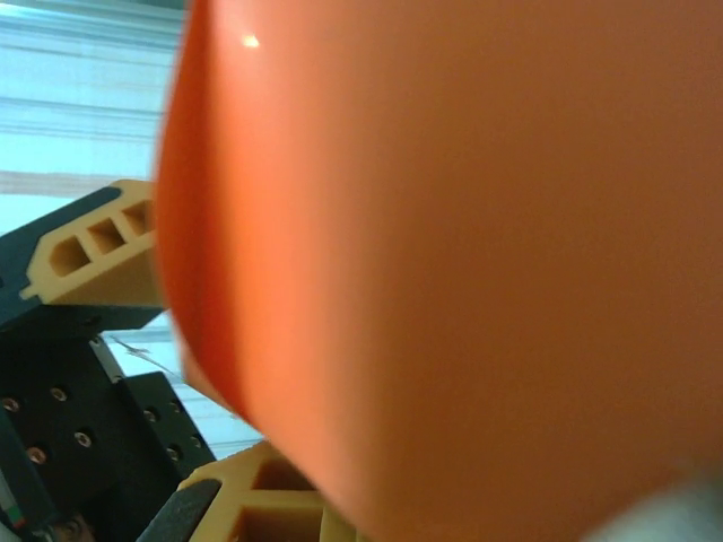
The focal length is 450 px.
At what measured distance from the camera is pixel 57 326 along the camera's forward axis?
0.138 meters

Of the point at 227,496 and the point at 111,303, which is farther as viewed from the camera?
the point at 111,303

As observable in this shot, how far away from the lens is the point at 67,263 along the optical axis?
13.1cm

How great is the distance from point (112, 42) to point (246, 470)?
0.769m

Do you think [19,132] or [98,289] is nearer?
[98,289]

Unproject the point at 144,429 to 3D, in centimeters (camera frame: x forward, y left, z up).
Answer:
(15.3, 7.4, -5.6)

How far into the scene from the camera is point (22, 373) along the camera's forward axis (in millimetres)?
127

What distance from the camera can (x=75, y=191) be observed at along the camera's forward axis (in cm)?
64.6

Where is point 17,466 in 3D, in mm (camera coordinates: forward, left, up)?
(115, 89, -52)

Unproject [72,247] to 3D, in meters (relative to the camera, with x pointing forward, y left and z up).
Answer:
(0.131, 0.085, 0.006)

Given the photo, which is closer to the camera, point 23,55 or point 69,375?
point 69,375

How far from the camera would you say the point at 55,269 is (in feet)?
0.417

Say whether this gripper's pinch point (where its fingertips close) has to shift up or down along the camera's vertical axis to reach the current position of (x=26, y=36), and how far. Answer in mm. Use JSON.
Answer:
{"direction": "up", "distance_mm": 358}

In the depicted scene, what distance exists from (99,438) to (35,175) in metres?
0.652

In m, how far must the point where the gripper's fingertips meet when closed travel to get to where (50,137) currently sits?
0.734

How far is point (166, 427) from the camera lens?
0.159 metres

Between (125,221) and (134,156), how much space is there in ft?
2.025

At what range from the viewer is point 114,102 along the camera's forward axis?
2.155ft

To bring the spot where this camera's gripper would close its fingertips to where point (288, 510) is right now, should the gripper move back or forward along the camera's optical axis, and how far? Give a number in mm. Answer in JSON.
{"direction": "back", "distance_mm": 34}

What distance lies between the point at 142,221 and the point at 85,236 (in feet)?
0.054

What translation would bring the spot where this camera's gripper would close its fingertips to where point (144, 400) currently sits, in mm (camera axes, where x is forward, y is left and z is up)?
(65, 78, -13)

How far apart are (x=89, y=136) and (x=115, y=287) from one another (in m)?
0.635

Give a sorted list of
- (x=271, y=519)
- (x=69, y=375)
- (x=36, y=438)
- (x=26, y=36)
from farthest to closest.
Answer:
1. (x=26, y=36)
2. (x=69, y=375)
3. (x=36, y=438)
4. (x=271, y=519)

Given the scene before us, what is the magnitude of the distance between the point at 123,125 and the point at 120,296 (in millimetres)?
628

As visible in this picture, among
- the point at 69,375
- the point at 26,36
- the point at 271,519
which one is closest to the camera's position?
the point at 271,519

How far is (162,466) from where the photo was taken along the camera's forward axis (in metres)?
0.149

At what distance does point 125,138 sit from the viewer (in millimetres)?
663
